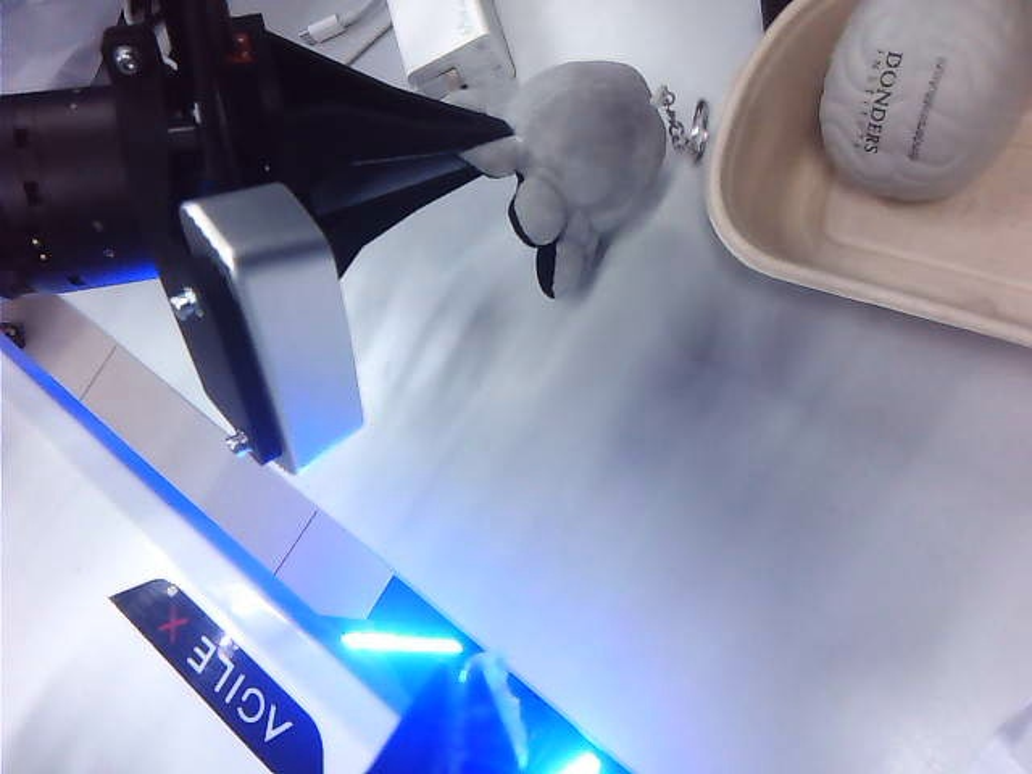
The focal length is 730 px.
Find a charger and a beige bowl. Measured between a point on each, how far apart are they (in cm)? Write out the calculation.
Charger: pixel (453, 44), depth ≈ 32.2 cm
Beige bowl: pixel (947, 262), depth ≈ 25.5 cm
Gap across the image ≈ 20.7 cm
Depth gap = 32.2 - 25.5 = 6.7 cm
Straight-line distance = √(gap across the image² + depth gap²) = √(20.7² + 6.7²) = 21.8 cm
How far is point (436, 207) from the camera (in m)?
0.344
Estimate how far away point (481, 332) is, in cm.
32.0
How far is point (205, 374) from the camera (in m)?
0.183
